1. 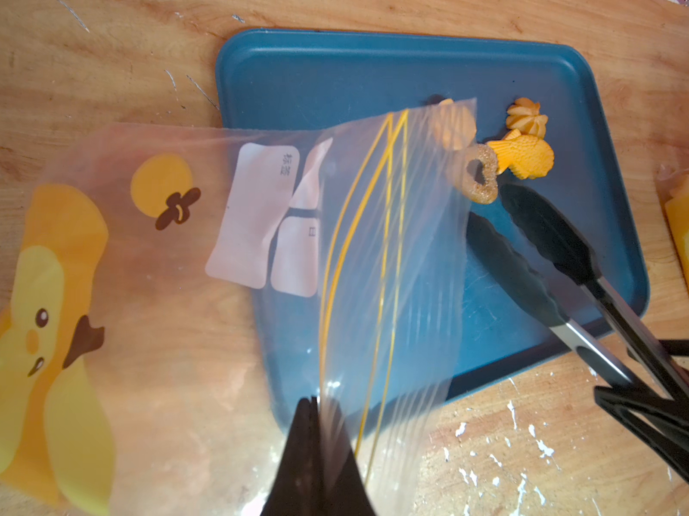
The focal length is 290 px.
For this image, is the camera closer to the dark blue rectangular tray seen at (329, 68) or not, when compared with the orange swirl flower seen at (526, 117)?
yes

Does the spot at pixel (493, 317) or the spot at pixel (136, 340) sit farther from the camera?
spot at pixel (493, 317)

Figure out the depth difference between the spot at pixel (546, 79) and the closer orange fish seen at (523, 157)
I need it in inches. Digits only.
1.9

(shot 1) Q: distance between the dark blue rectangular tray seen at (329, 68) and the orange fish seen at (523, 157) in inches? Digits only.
7.2

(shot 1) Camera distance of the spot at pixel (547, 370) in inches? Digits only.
10.8

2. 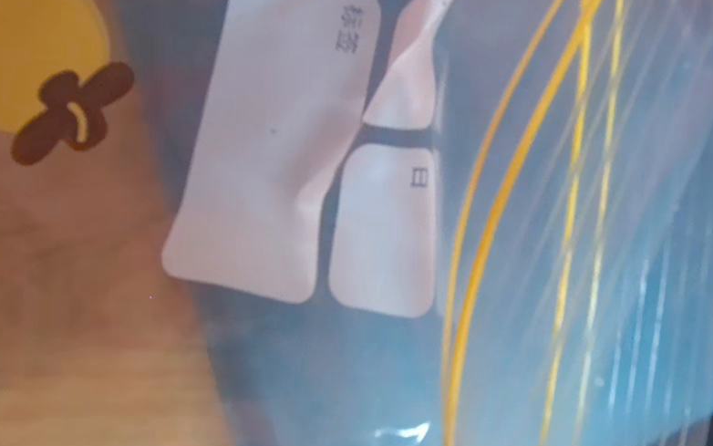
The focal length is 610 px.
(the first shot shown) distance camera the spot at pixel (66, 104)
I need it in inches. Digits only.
6.3

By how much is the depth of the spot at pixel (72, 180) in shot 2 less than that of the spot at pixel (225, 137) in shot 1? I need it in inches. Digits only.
1.0

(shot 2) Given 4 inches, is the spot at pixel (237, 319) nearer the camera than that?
no

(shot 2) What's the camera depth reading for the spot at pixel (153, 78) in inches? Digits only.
6.4

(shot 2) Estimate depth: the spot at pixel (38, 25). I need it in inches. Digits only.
6.3

